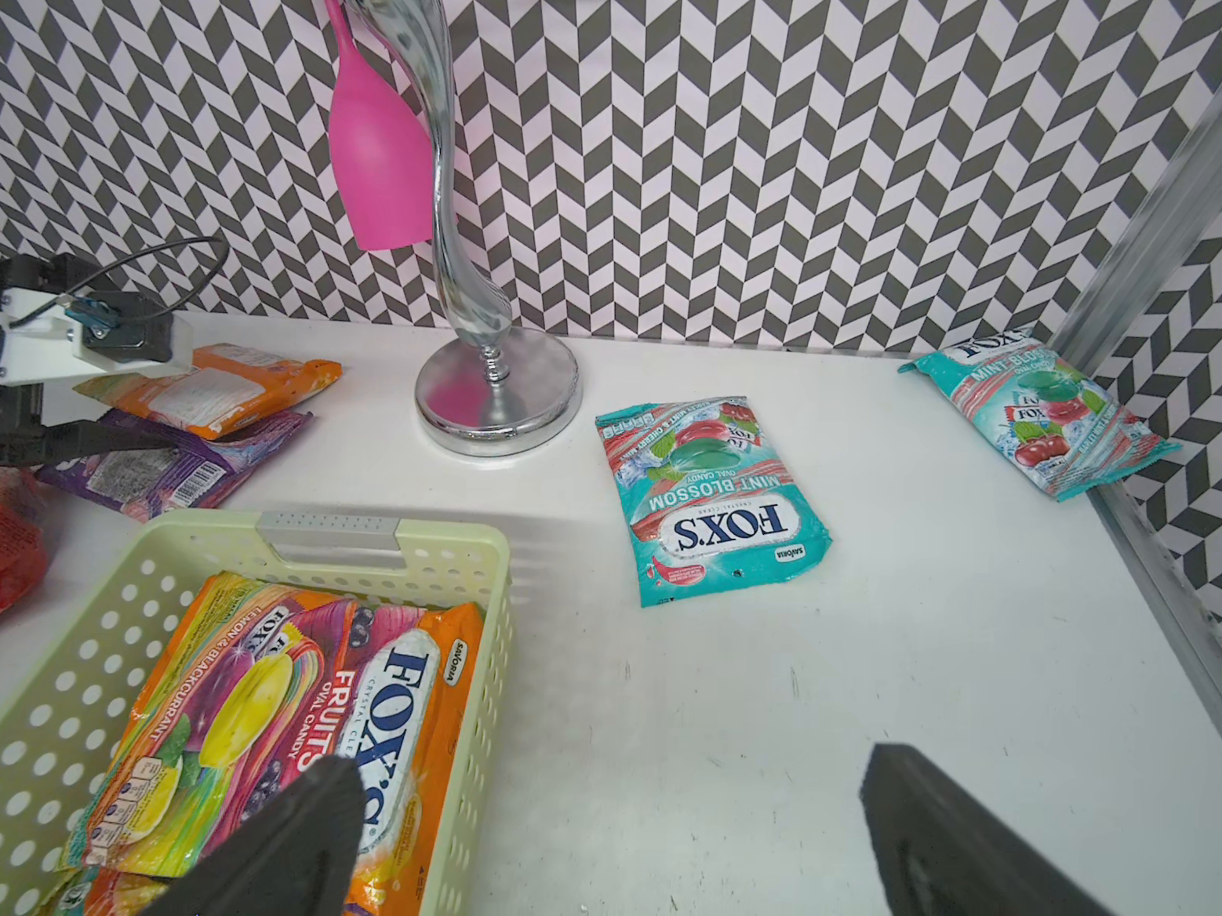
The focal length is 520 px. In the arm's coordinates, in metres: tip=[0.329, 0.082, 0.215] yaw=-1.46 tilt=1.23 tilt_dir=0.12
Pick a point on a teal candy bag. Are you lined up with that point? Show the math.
Teal candy bag: pixel (727, 528)
Where the gripper would land, going straight down: (595, 914)
Error right in the image ≈ 0.099 m
Error up in the image ≈ 0.200 m
Image right, in the arm's axes = (cos(yaw), sin(yaw)) = (cos(-1.46), sin(-1.46)) = (0.111, -0.994)
Image up, in the arm's axes = (-sin(yaw), cos(yaw)) = (0.994, 0.111)
Move = error right × image right + error up × image up = 0.099 × (0.111, -0.994) + 0.200 × (0.994, 0.111) = (0.210, -0.076) m
Target = tip + move = (0.329, 0.082) + (0.210, -0.076) = (0.539, 0.006) m
Distance to move = √(0.210² + (-0.076)²) = 0.223 m
Lined up (within 0.02 m)? 0.223 ≥ 0.02, so no
